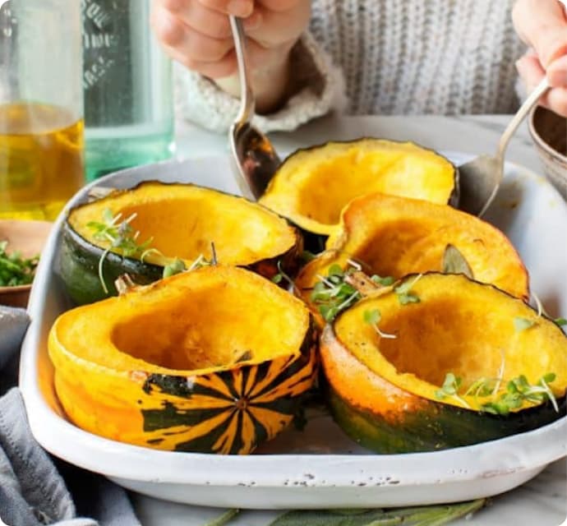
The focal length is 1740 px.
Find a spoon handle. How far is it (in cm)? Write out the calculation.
Location: (242, 71)
Edge pixels: (236, 16), (248, 122)
Apparent size = sqrt((248 - 236)^2 + (122 - 16)^2) = 107 px
Actual size: about 6.4 cm
Depth = focal length * actual size / apparent size = 1740 * 6.4 / 107 = 104.1 cm
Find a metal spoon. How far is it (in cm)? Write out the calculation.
Location: (245, 134)
Edge pixels: (235, 17), (256, 198)
Apparent size = sqrt((256 - 235)^2 + (198 - 17)^2) = 182 px
Actual size: about 10.9 cm
Depth = focal length * actual size / apparent size = 1740 * 10.9 / 182 = 104.2 cm
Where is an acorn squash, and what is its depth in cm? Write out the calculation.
Location: (186, 362)
Edge pixels: (56, 372), (312, 352)
Apparent size = sqrt((312 - 56)^2 + (372 - 352)^2) = 257 px
Actual size: about 11.7 cm
Depth = focal length * actual size / apparent size = 1740 * 11.7 / 257 = 79.2 cm
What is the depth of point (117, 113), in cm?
112.7
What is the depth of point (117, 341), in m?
0.814
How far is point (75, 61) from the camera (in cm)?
104.0
